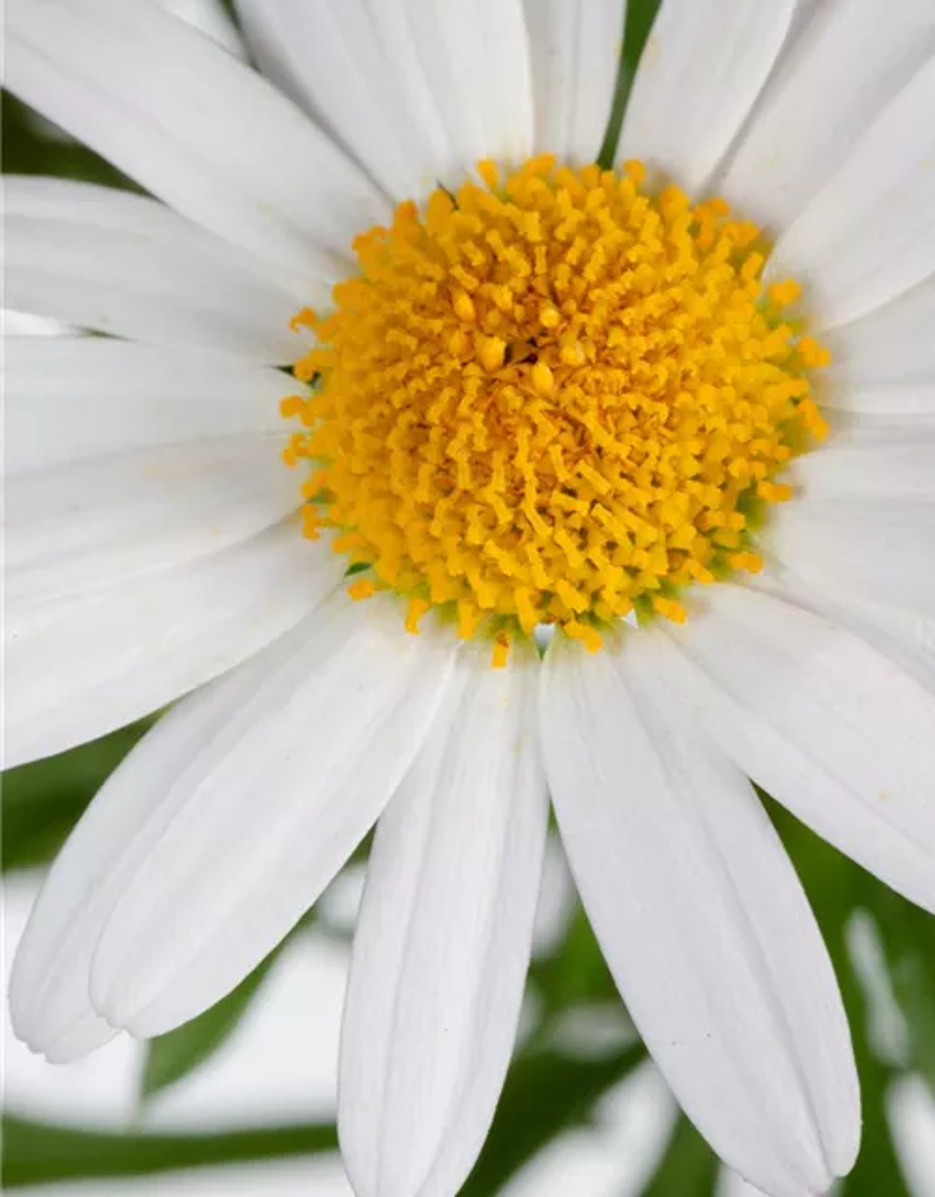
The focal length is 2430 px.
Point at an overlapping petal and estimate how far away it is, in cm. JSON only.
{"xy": [225, 827], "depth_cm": 8.7}
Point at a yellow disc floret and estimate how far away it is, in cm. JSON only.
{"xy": [552, 401], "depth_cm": 8.4}
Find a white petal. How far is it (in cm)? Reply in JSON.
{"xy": [700, 924], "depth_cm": 8.2}
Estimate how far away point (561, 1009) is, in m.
0.10
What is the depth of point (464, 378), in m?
0.09
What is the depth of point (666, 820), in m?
0.08
